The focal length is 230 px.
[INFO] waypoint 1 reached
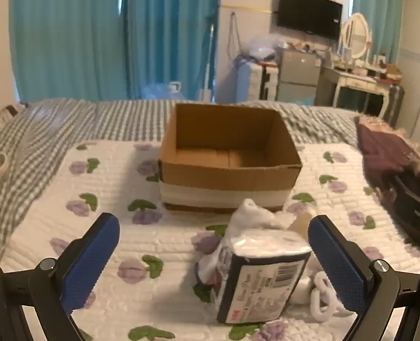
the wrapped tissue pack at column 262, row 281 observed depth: 7.9 inches.
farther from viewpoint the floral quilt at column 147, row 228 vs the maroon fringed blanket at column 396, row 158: The maroon fringed blanket.
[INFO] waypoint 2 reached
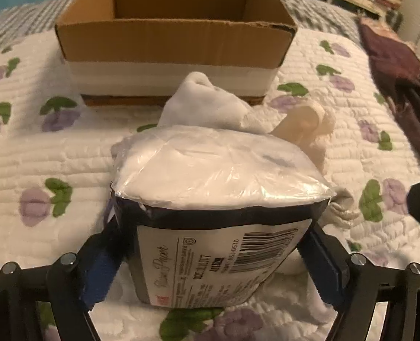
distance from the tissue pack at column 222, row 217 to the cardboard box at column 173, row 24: 5.9 inches.
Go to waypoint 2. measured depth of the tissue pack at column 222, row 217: 2.8 inches.
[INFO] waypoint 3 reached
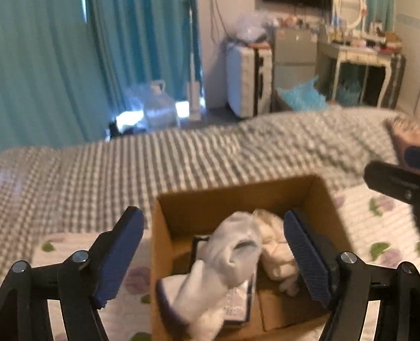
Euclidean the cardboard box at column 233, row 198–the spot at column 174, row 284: 5.3 inches.
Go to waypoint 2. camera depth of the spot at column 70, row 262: 2.8 inches.
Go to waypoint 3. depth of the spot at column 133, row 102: 75.4 inches.
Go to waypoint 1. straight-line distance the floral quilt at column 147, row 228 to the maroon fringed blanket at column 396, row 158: 24.1 inches.
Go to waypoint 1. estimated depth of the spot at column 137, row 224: 14.3 inches.
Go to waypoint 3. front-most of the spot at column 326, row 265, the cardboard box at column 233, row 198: The spot at column 326, row 265.
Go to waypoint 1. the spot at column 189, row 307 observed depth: 10.0 inches.
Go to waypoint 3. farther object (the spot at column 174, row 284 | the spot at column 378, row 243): The spot at column 378, row 243.
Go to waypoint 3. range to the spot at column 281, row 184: 11.4 inches.
